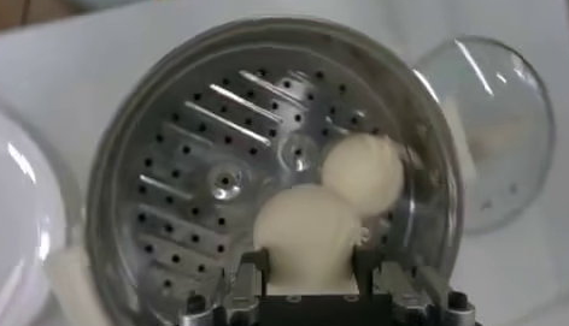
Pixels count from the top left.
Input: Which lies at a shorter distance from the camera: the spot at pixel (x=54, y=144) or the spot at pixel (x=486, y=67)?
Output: spot at pixel (x=54, y=144)
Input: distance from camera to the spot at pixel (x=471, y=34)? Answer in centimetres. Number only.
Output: 57.4
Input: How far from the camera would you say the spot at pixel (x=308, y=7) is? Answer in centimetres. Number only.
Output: 51.8
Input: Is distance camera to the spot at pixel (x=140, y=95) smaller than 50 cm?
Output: yes
